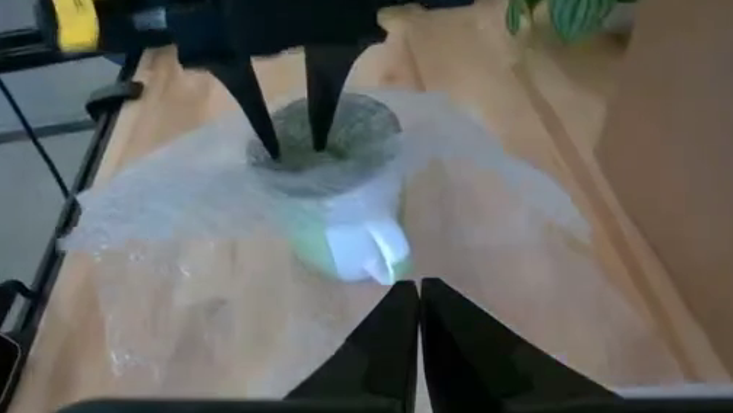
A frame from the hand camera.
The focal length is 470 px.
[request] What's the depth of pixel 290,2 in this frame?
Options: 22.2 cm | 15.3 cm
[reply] 15.3 cm
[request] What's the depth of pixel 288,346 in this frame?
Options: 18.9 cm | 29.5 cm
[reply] 29.5 cm
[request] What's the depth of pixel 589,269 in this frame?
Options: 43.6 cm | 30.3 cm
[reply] 30.3 cm
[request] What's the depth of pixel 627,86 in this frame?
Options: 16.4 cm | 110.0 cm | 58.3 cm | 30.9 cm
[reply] 30.9 cm
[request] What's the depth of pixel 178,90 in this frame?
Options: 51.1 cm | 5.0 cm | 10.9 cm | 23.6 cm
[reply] 51.1 cm
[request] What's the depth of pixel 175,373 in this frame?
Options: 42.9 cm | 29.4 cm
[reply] 29.4 cm
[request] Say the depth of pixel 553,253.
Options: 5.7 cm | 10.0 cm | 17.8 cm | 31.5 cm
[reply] 31.5 cm
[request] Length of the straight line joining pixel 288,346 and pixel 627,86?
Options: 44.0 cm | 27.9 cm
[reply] 27.9 cm
